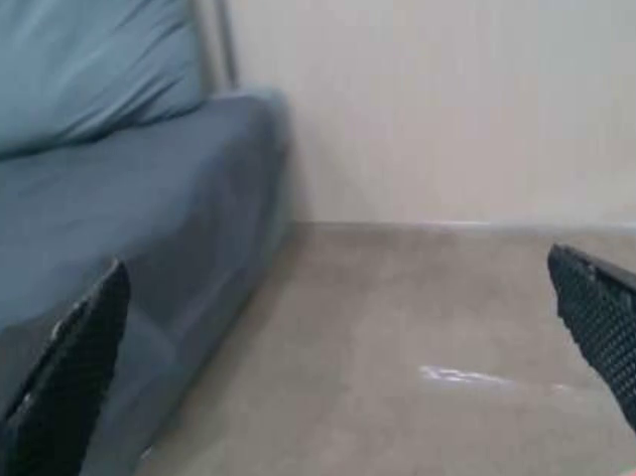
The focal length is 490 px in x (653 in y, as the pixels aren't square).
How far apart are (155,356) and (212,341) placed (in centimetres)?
19.5

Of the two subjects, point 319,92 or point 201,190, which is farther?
point 319,92

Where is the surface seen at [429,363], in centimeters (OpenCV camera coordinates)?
(17.6, 15.1, 79.2)

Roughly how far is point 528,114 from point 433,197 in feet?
0.77

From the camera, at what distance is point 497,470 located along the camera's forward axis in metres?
0.62

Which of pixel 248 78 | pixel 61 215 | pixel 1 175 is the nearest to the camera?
pixel 61 215

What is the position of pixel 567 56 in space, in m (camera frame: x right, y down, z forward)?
(0.460, -0.251, 0.936)

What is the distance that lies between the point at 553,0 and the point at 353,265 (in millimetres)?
527

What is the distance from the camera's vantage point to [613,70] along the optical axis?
92.1 centimetres

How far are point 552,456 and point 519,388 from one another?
0.11 meters

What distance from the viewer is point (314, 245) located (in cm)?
115.9

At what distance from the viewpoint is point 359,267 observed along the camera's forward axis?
3.453 ft

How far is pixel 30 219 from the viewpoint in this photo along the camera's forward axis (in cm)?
69.3

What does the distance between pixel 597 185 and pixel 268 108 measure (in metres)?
0.68

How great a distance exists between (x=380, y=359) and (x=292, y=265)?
339 millimetres

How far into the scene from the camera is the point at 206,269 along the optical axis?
30.79 inches

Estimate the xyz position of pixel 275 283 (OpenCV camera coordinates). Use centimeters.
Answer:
(-9.1, 7.4, 105.8)

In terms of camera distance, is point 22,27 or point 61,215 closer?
point 61,215

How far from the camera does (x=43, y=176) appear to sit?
0.85 meters

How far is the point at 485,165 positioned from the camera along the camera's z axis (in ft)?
3.50

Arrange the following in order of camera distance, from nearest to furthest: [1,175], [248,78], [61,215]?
[61,215] < [1,175] < [248,78]

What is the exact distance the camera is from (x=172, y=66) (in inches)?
40.19
